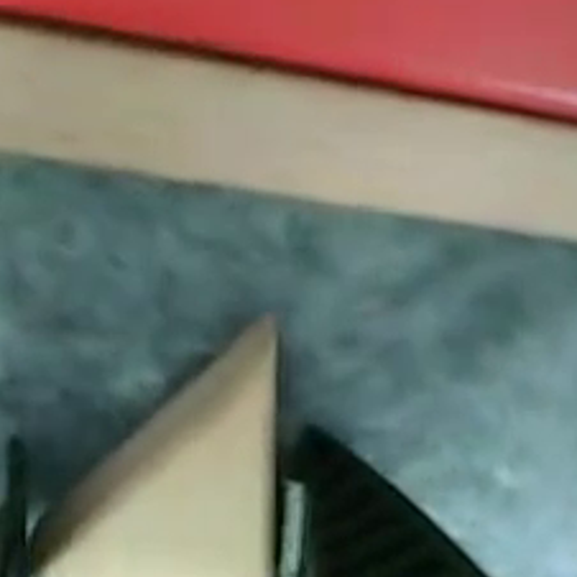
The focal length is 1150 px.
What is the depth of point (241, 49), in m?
0.093
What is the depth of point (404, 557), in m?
0.104
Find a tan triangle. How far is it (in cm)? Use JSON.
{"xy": [162, 537], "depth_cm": 11.4}
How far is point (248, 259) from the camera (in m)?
0.111
